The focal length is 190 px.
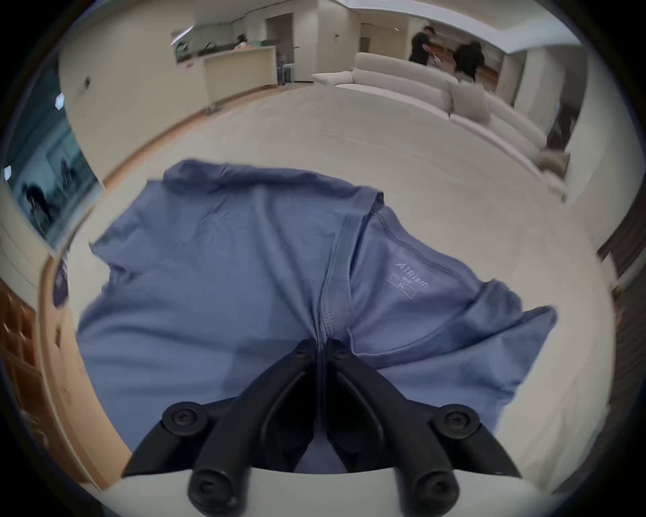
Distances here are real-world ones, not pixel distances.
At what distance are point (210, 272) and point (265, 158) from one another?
0.600 feet

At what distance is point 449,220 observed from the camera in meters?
0.189

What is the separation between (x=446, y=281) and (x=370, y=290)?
7.9 cm

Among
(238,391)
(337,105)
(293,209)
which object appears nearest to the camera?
(238,391)

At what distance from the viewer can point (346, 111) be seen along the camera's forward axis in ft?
1.258

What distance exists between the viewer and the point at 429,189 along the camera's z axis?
216mm

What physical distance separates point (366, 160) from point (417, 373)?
26.2cm

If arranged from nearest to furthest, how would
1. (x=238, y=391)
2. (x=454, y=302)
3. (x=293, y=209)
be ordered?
(x=238, y=391) < (x=454, y=302) < (x=293, y=209)

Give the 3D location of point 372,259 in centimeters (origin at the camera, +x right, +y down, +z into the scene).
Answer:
(4.5, 0.0, 17.2)

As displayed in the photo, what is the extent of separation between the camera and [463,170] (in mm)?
259

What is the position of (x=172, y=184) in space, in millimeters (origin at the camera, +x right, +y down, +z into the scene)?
(-237, -118, 223)

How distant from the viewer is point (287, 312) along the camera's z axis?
0.152 metres

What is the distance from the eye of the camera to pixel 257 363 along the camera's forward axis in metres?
0.133

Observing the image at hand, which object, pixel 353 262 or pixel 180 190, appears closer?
pixel 353 262

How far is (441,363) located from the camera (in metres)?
0.127

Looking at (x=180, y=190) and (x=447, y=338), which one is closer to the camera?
(x=447, y=338)

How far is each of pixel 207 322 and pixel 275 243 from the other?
9.8 cm

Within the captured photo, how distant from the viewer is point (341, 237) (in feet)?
0.592

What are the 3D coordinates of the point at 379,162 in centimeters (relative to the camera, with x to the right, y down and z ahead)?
(7.9, -13.8, 24.2)

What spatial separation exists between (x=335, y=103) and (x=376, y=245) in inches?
20.00

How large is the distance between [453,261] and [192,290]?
0.870ft

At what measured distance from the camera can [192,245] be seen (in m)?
0.183

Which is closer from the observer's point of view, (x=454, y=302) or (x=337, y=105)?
(x=454, y=302)
